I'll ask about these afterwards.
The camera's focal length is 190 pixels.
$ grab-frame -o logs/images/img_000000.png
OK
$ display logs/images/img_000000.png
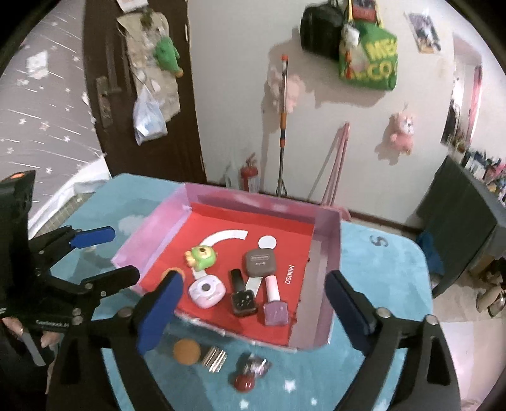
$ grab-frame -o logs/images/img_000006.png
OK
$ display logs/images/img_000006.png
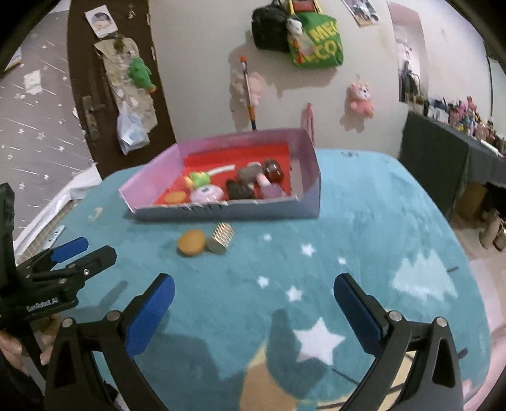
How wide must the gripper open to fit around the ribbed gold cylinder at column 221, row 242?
The ribbed gold cylinder at column 221, row 242: about 2.4 cm.

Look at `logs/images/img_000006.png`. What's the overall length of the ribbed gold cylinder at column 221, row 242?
It's about 3.9 cm long.

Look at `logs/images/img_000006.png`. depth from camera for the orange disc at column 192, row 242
I'd say 22.7 cm.

